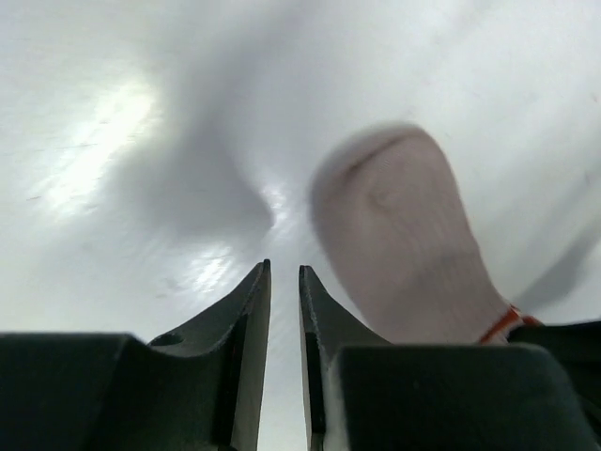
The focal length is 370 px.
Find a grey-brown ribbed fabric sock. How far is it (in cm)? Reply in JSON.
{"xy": [399, 243], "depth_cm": 20.8}
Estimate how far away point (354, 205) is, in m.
0.192
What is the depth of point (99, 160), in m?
0.152
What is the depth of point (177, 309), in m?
0.184
